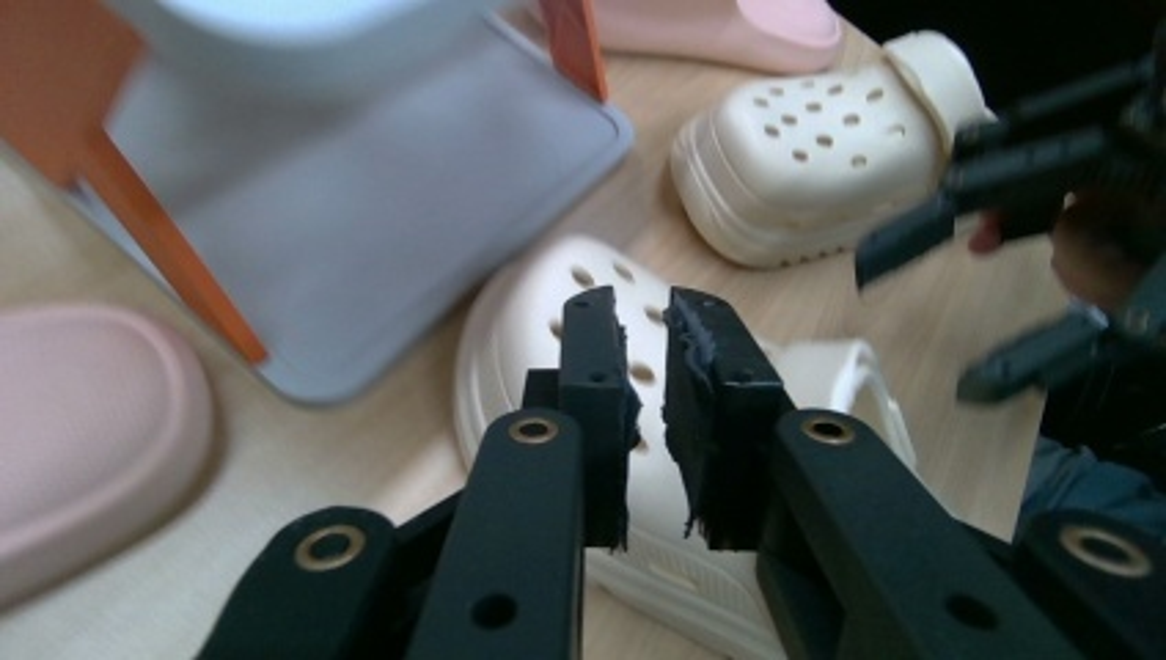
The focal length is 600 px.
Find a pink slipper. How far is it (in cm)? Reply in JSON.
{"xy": [103, 380], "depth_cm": 19.3}
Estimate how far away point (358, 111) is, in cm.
30.2
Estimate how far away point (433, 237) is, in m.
0.280
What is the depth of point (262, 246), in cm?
25.2
